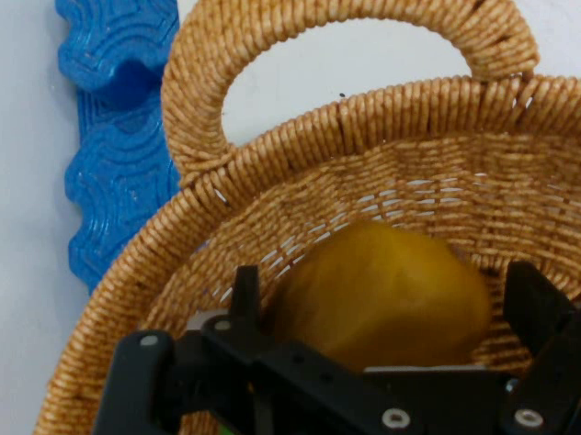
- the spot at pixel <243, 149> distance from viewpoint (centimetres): 17.9
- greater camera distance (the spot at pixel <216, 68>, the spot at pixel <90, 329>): spot at pixel <90, 329>
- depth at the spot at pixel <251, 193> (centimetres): 19.0
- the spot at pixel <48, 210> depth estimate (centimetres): 39.7
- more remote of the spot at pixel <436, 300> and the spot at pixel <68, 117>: spot at pixel <68, 117>
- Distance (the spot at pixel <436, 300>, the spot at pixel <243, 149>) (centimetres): 7.6
